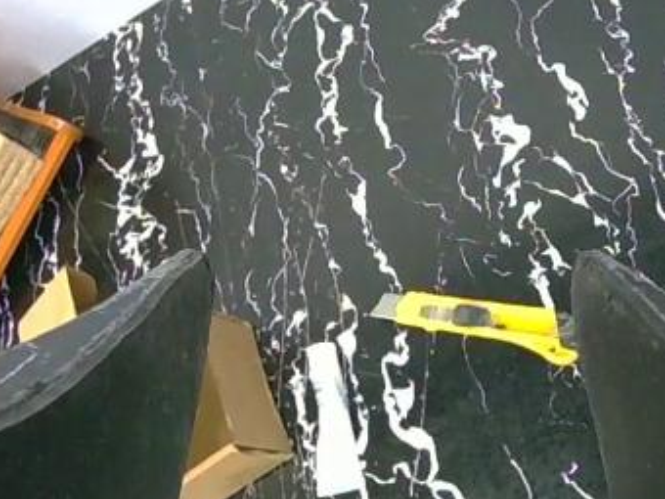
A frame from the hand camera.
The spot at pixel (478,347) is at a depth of 0.503 meters.
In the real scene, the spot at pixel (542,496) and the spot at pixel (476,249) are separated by 0.164 meters, point to point.
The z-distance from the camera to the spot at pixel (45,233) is 0.773 meters.
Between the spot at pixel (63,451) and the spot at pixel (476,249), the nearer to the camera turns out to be the spot at pixel (63,451).
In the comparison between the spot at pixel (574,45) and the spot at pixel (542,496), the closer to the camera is the spot at pixel (542,496).
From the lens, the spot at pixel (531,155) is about 0.528 meters away.
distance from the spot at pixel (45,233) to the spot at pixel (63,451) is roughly 0.727 meters
